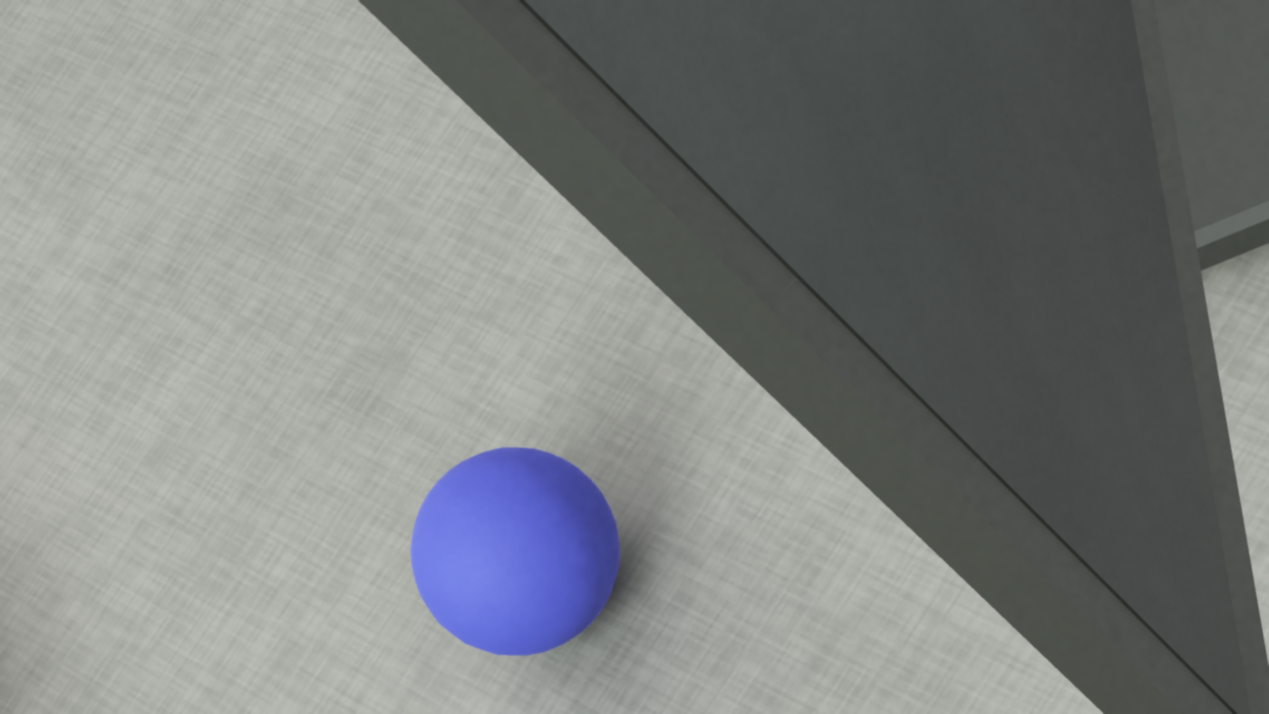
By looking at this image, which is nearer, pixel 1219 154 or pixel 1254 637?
pixel 1254 637

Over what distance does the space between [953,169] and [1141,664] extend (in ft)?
0.216

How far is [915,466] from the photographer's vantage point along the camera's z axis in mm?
539

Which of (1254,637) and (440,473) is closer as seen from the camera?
(1254,637)

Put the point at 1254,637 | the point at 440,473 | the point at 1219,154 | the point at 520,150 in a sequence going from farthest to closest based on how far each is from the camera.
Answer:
the point at 440,473
the point at 1219,154
the point at 1254,637
the point at 520,150

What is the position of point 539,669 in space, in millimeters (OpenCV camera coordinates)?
(-17, 56, 835)

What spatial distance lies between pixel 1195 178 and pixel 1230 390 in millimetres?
39

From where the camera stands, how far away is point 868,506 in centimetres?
81.2

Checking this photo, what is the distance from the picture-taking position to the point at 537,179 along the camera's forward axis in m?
0.899

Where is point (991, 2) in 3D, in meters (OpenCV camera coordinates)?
(0.048, -0.047, 0.623)

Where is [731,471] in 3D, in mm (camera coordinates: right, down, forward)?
(17, 20, 834)

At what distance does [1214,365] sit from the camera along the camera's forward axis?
2.140ft

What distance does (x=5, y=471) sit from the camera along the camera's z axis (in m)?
0.940

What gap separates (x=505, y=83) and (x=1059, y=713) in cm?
31.2

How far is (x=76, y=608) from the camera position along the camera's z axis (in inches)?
35.77

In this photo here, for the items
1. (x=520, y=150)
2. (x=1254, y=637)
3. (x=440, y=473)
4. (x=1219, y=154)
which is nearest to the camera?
(x=520, y=150)

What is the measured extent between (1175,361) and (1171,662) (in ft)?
0.199

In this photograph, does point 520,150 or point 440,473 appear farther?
point 440,473

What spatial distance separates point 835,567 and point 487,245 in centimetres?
12.3

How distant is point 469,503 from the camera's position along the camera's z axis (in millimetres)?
812

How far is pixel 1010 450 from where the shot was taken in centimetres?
56.3

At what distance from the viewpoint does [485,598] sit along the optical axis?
810 millimetres

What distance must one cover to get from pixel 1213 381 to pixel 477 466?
201 mm
